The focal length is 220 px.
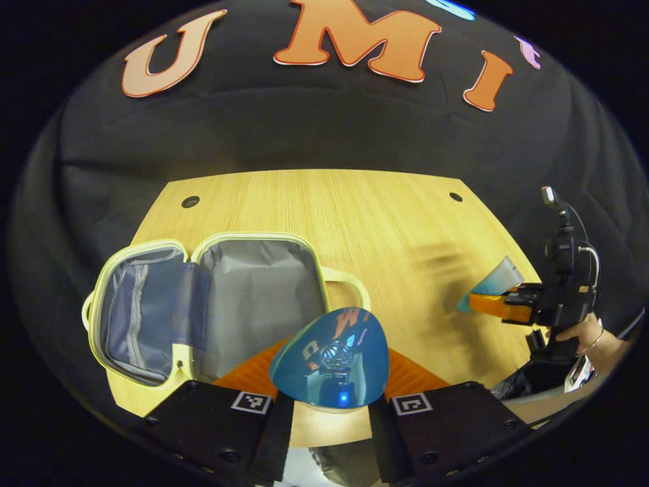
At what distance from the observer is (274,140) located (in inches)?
20.58

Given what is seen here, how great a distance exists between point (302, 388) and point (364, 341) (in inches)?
1.52

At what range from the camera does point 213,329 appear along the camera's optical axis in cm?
28.9

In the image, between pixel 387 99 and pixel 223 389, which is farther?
pixel 387 99

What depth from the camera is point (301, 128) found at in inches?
19.74

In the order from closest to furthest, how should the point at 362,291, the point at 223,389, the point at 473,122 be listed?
the point at 223,389 < the point at 362,291 < the point at 473,122

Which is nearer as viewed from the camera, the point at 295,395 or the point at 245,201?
the point at 295,395

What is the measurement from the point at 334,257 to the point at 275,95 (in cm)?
46.4

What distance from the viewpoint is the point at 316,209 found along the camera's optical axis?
1.774 ft

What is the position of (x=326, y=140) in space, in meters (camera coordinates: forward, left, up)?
(0.549, -0.003, 0.331)

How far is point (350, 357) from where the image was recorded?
83mm

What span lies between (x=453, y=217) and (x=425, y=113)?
0.341m

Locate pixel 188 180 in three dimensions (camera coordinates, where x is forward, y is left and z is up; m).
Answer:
(0.591, 0.455, 0.238)

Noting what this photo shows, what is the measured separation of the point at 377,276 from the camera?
0.402 metres

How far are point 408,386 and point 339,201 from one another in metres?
0.531

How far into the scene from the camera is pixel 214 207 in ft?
1.700

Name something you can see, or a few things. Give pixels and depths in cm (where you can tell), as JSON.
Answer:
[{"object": "wooden table", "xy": [359, 216], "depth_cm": 52.9}, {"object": "small pale-yellow suitcase", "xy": [217, 297], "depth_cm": 33.4}, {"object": "shiny blue bottle", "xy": [330, 358], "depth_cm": 8.2}, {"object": "tube", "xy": [495, 279]}]

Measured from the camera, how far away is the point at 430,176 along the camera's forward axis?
66.1cm
